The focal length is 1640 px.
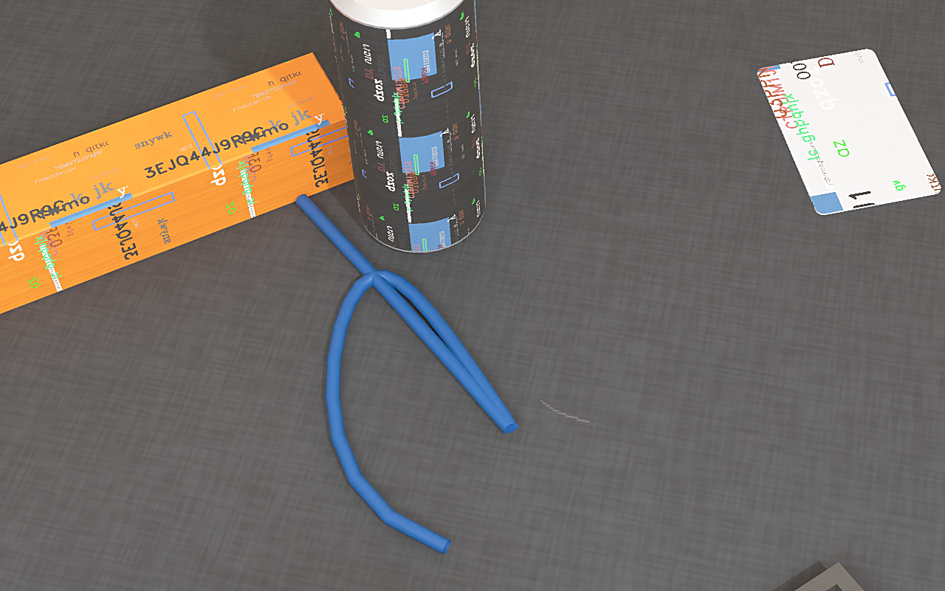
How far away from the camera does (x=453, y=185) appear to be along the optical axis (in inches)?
25.27

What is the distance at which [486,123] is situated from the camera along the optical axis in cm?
71.5

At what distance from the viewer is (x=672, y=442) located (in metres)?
0.61

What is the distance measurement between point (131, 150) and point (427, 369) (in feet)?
0.49

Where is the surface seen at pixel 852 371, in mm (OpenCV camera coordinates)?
(146, 29, 631)

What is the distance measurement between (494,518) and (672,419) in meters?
0.08

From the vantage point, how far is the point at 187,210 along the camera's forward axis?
2.188ft

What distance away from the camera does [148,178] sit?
2.141 ft

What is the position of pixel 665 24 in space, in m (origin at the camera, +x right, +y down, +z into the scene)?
(0.088, -0.123, 0.747)

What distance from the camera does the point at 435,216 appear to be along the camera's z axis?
25.65 inches

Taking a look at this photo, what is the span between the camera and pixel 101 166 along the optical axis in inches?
25.88

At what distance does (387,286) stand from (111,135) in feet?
0.42

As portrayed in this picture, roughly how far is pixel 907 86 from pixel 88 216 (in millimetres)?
354

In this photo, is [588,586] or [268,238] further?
[268,238]

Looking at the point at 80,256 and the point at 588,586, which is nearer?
the point at 588,586

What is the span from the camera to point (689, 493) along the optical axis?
1.973 feet

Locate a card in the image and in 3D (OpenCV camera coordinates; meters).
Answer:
[847, 132], at (0.160, -0.070, 0.702)

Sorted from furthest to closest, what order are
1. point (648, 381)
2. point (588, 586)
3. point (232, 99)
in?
point (232, 99) → point (648, 381) → point (588, 586)
